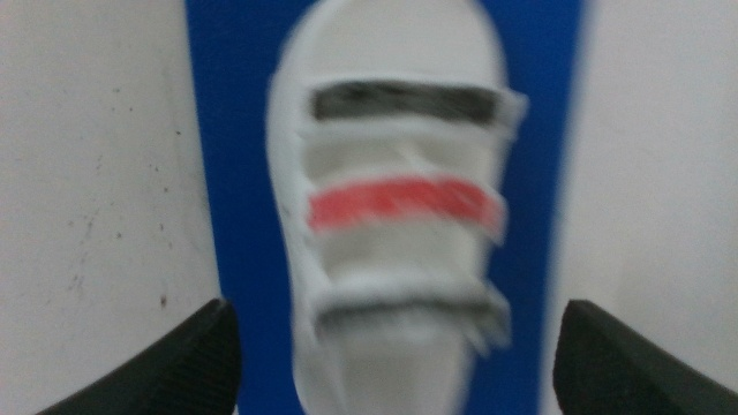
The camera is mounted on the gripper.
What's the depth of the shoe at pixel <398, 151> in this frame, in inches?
5.3 in
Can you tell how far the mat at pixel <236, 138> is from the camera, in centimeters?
15.0 cm
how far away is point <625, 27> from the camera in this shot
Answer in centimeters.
15.0 cm
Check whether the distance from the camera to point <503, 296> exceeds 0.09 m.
Yes
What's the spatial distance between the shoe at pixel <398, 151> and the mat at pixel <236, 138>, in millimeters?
48 mm
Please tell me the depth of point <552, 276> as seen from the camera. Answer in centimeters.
17.4 cm
